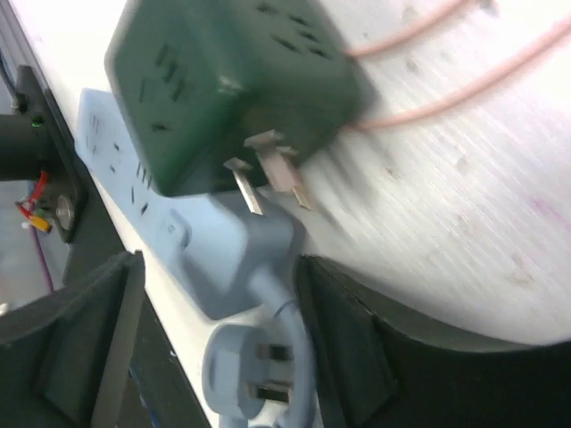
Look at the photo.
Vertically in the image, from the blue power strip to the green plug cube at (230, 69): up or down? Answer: Up.
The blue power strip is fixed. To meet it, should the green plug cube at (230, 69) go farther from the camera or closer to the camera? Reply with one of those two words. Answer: Farther.
